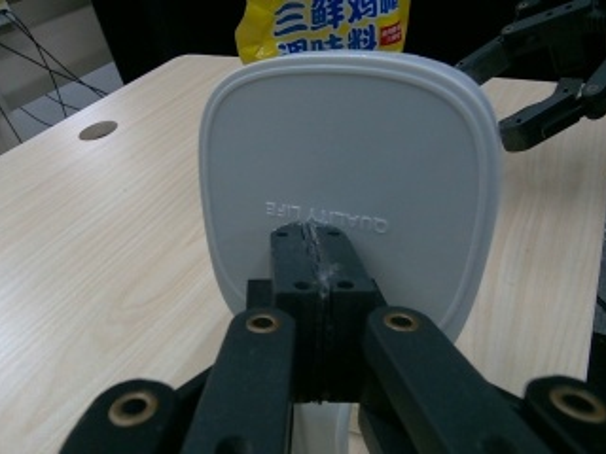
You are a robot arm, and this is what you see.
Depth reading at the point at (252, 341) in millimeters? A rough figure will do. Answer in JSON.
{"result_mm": 67}

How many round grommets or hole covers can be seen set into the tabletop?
One.

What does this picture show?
A black robot gripper is in front of a grey plastic piece with raised lettering, above a pale wooden table with a yellow packet behind it.

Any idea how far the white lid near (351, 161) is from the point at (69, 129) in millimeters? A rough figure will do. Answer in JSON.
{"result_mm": 515}

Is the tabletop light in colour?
Yes, it is.

